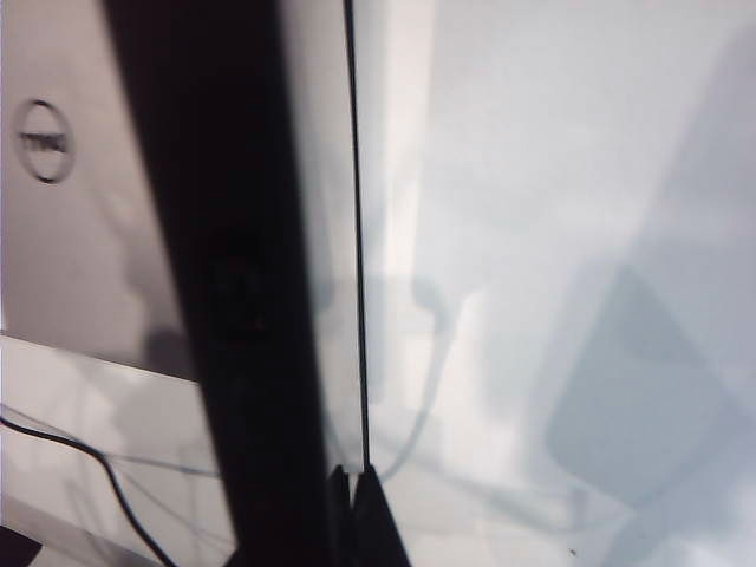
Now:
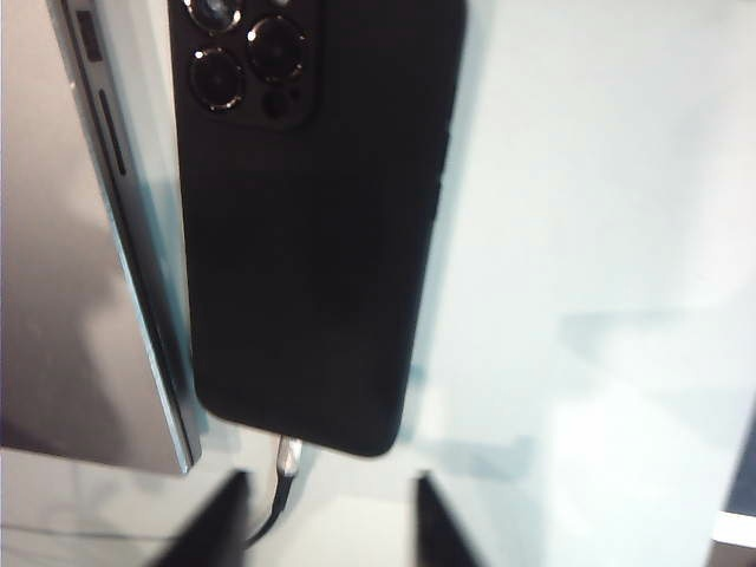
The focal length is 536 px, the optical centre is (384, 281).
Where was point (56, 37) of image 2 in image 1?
out of view
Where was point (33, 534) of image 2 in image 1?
[166, 478]
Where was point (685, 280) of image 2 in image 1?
out of view
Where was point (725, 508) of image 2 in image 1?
out of view
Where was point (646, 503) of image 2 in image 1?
out of view
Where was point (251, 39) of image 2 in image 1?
out of view
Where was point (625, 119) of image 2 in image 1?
out of view
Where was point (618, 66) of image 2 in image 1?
out of view
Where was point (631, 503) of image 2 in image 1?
out of view
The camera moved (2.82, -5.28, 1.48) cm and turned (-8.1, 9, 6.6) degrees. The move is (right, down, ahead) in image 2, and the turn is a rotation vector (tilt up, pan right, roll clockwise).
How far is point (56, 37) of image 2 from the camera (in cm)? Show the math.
In image 1: out of view, so can't triangulate
Depth by eye ≈ 14.7 cm
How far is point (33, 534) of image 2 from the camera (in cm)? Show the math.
In image 1: (166, 478)
Lens distortion: small
Without the rotation = (166, 478) rotated by (8.1, -9, -6.6) degrees = (95, 436)
Disparity in y = 436 − 534 = -98 px
Pixels from centre = 436 − 281 = 155 px
Depth = (focal length × move down − pixels from centre × move ahead) ÷ disparity = (536 × (-5.28) − 155 × 1.48) ÷ (-98) = (-2830.08 − 229.4) ÷ (-98) = -3059.48 ÷ (-98) = 31.2 cm
